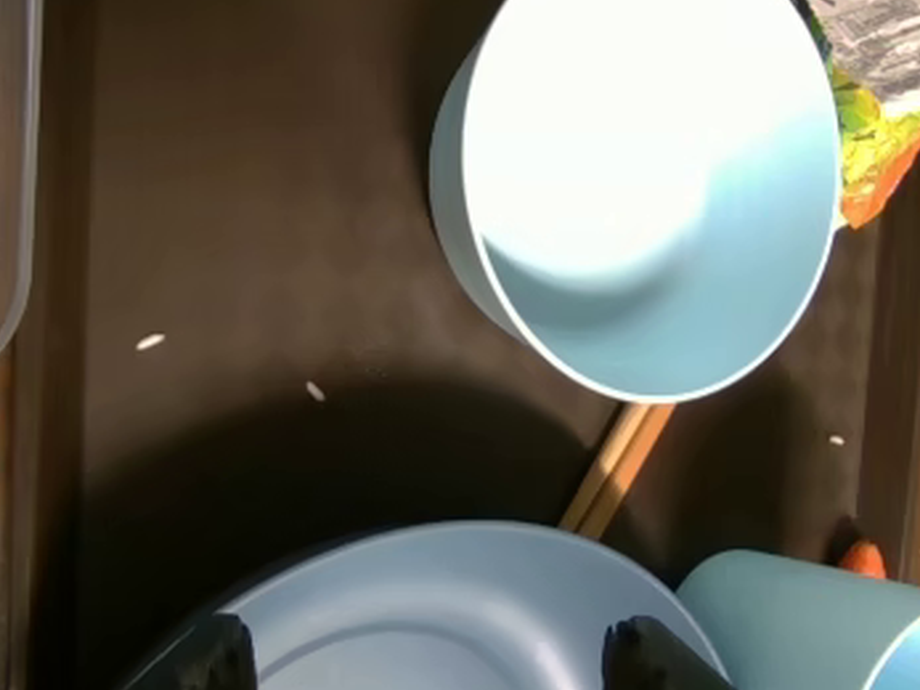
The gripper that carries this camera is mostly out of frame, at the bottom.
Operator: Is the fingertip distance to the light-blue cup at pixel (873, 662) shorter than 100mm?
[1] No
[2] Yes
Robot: 1
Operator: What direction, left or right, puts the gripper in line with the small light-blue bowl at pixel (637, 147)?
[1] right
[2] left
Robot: 1
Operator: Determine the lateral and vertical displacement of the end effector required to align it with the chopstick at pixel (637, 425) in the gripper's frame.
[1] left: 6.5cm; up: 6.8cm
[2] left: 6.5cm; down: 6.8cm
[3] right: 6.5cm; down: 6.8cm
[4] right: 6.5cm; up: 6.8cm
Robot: 3
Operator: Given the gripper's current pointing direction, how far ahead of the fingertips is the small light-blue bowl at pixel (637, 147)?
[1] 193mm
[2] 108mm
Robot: 1
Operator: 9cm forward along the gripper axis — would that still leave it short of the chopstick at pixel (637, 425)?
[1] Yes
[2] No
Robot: 1
